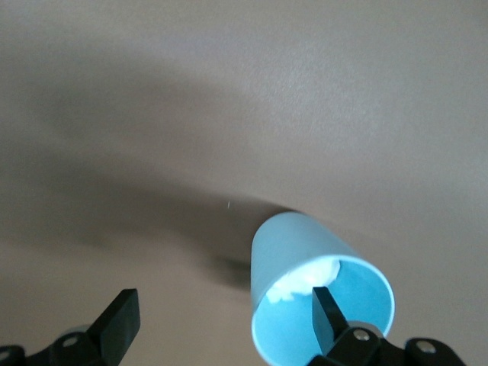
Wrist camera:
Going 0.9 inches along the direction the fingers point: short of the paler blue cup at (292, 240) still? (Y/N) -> N
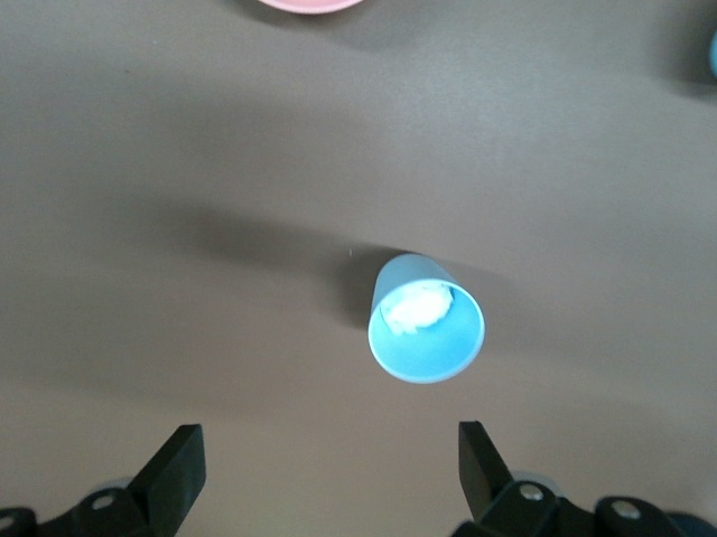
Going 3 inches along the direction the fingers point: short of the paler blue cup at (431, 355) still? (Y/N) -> Y
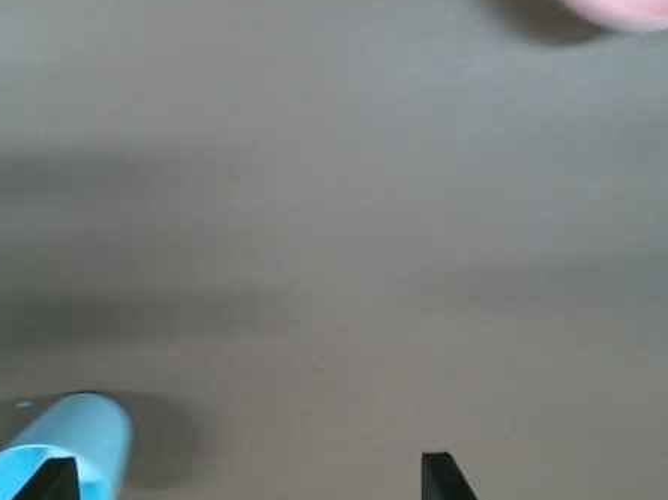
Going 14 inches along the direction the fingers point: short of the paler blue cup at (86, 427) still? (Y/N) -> N
